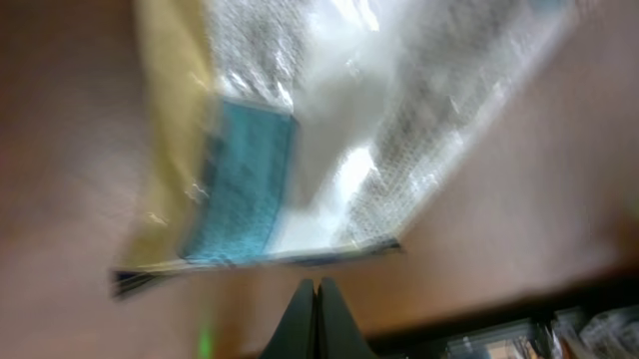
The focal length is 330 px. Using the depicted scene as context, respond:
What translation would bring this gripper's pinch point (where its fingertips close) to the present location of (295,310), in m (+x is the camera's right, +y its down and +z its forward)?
(-0.005, -0.005, -0.023)

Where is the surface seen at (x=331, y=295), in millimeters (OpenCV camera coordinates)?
(3, 28, 79)

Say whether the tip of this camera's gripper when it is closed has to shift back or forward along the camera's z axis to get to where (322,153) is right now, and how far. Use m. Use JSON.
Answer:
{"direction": "forward", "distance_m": 0.049}

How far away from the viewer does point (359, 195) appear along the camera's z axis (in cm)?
16.6

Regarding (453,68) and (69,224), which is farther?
(69,224)

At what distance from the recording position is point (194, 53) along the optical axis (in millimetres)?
108

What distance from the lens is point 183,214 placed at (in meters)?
0.161

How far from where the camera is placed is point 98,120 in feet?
0.397

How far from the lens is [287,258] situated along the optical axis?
199 millimetres

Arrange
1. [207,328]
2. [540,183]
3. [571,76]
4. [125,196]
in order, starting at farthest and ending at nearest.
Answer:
[207,328]
[540,183]
[125,196]
[571,76]

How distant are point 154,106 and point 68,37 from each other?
3.1cm

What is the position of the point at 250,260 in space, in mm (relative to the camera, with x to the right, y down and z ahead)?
(-43, 49, 195)

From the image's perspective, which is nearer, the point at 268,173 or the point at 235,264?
the point at 268,173

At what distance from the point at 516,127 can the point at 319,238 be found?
11.5 centimetres

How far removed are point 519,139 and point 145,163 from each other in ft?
0.553

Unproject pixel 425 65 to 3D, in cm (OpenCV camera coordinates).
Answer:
(3.9, -4.3, 12.0)

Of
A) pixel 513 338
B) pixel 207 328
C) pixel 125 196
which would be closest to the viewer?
pixel 125 196

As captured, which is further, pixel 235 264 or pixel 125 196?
pixel 235 264

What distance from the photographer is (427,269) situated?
22.7 centimetres

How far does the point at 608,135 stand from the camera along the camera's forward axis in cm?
15.4

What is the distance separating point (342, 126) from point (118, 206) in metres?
0.113

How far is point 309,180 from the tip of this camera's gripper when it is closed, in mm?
69

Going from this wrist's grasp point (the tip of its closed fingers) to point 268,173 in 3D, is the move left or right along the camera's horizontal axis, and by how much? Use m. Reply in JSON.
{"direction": "left", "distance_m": 0.023}

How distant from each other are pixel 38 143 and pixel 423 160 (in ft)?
0.530

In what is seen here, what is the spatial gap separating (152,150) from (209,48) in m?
0.052

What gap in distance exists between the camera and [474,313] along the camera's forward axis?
0.294m

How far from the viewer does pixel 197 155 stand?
137 mm
